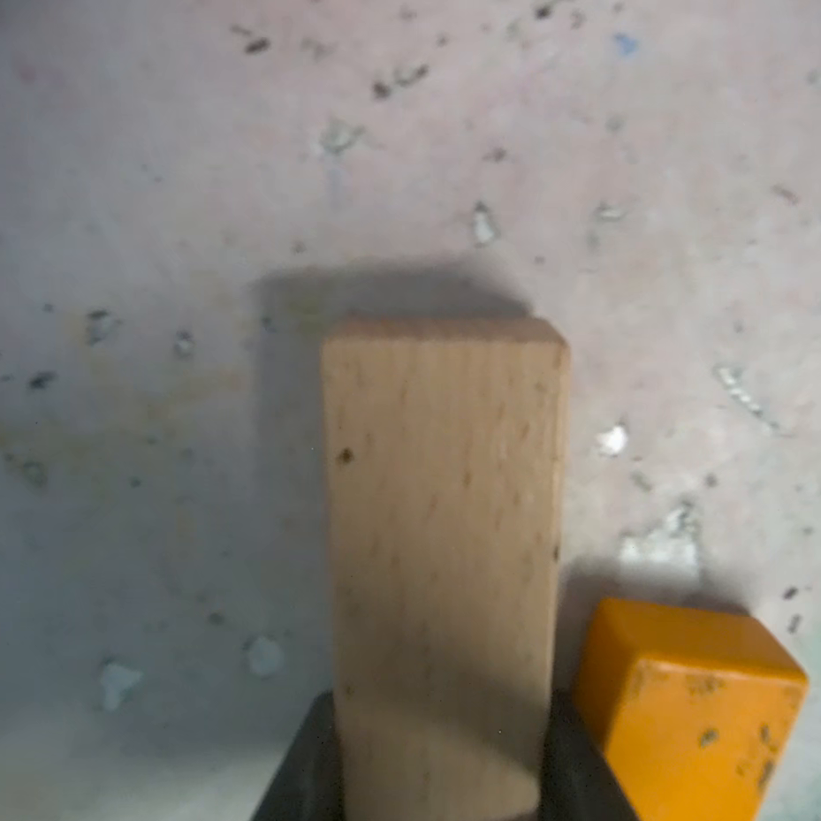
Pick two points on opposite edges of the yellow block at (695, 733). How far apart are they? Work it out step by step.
Real span ≈ 3.0 cm
Edge pixels: (575, 702), (779, 756)
Apparent span = √((779 - 575)² + (756 - 702)²) = 211 px
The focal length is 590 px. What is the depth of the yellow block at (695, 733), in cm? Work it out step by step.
Depth = focal length · real span / apparent span = 590 · 3.0 / 211 = 8.4 cm
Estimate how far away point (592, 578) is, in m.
0.093
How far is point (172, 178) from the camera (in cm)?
7.3
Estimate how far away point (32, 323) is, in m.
0.076
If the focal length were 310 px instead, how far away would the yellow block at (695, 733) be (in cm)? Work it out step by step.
Depth = focal length · real span / apparent span = 310 · 3.0 / 211 = 4.4 cm
